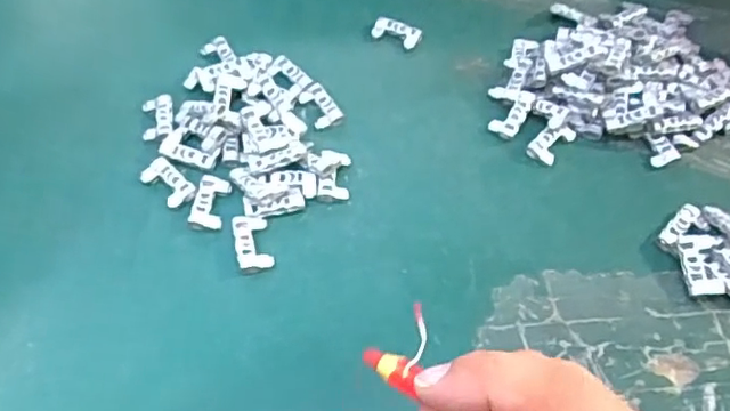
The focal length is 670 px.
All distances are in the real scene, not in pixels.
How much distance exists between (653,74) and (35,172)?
13.52 inches

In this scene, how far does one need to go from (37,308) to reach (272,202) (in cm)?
11.8

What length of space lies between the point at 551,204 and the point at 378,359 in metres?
0.170

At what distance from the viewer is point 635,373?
294mm

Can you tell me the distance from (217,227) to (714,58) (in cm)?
30.9

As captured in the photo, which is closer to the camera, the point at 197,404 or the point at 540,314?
the point at 197,404

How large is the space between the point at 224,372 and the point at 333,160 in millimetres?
124

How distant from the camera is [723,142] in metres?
0.377

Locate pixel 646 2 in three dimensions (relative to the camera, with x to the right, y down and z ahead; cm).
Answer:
(18.5, -13.3, 44.1)

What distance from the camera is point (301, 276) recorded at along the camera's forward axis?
1.052 feet

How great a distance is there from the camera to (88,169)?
35.4 centimetres

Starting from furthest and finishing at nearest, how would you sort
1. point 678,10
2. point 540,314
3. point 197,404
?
point 678,10 > point 540,314 > point 197,404

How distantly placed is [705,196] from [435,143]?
0.144 metres

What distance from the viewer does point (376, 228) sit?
1.105 feet

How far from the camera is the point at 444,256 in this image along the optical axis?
32.7 cm

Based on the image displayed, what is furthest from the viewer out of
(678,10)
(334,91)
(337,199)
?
(678,10)

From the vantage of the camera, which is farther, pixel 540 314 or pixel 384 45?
pixel 384 45

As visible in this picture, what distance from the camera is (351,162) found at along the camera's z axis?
0.360m

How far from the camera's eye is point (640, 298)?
0.319 metres

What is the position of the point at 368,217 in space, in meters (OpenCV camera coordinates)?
(0.002, 0.006, 0.341)

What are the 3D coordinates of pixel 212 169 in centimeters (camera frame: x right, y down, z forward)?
(-8.0, -1.9, 35.4)

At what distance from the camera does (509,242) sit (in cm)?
33.4

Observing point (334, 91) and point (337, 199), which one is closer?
point (337, 199)
